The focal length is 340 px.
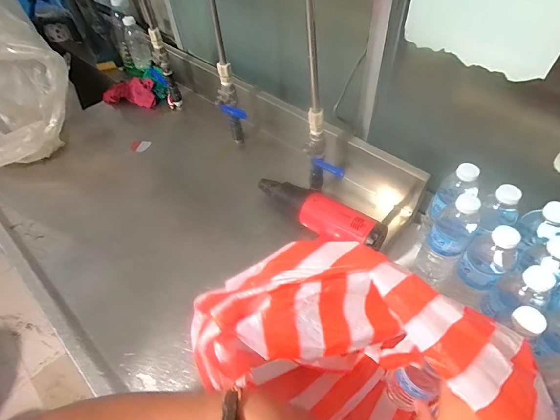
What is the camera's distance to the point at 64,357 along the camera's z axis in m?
1.46

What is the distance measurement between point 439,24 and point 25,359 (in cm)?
184.1

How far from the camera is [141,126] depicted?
1.00 m

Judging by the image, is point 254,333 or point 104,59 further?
point 104,59

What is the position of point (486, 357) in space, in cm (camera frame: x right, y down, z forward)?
(18.3, 13.1, 30.4)

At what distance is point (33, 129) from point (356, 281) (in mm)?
851

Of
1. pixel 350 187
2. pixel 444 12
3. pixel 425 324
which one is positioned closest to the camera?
pixel 425 324

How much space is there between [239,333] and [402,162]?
1.451 ft

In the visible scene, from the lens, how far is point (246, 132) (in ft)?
2.91

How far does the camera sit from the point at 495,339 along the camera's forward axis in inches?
13.16

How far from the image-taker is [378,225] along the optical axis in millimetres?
585

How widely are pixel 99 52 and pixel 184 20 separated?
366mm

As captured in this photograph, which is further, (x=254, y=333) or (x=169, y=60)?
(x=169, y=60)

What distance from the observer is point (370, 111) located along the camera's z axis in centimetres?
65.3

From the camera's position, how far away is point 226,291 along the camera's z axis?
351 mm

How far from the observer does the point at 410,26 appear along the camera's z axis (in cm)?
51.8

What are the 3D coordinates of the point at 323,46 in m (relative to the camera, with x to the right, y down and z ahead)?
(0.089, -0.333, 0.697)

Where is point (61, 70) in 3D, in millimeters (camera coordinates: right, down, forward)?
(-537, -344, 842)

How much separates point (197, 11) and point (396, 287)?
1.01 meters

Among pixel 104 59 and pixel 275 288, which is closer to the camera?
pixel 275 288

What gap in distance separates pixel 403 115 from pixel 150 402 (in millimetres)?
600

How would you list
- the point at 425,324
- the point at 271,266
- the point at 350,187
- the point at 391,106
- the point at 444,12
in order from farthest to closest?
1. the point at 350,187
2. the point at 391,106
3. the point at 444,12
4. the point at 271,266
5. the point at 425,324

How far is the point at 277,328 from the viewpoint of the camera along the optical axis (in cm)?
35.6
